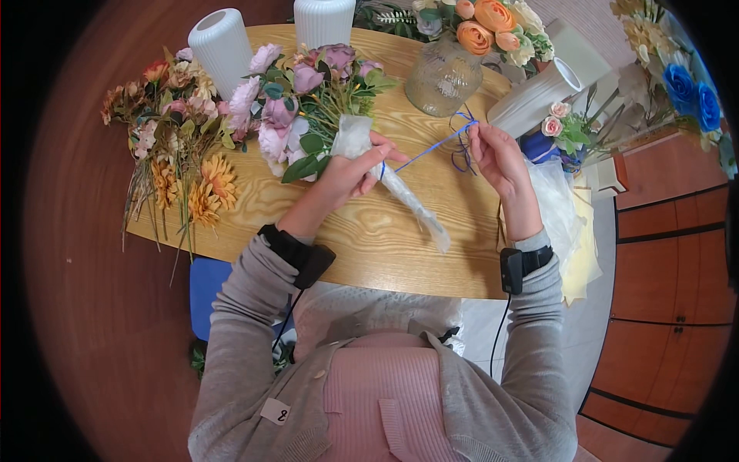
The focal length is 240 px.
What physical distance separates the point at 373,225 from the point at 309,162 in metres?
0.154

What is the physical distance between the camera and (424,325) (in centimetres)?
49.0

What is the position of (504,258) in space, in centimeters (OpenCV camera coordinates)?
(16.8, 3.6, 29.8)

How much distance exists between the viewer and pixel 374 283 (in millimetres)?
378

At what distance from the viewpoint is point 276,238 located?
29.5 centimetres

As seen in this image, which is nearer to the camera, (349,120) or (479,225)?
(349,120)

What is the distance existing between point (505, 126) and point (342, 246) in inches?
16.31

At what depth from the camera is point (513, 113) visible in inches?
15.09

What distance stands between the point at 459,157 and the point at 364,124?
0.236m

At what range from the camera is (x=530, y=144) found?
0.450 metres

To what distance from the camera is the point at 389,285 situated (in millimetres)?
382

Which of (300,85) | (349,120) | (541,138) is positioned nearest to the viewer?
(300,85)

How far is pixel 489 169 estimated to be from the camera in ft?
1.065

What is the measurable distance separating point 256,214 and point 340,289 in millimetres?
260

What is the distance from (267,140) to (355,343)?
31.9cm

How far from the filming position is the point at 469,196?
0.428m

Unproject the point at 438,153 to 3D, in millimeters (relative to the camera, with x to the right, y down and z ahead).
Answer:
(103, -152, 424)

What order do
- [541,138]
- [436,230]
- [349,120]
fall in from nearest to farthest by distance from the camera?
[349,120]
[436,230]
[541,138]

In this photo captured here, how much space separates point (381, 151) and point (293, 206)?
0.456 feet

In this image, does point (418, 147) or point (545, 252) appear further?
point (418, 147)

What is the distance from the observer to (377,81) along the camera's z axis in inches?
10.75

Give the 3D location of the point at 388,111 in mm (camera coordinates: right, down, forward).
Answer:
(7, -237, 416)

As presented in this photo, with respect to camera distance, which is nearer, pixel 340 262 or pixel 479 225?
pixel 340 262
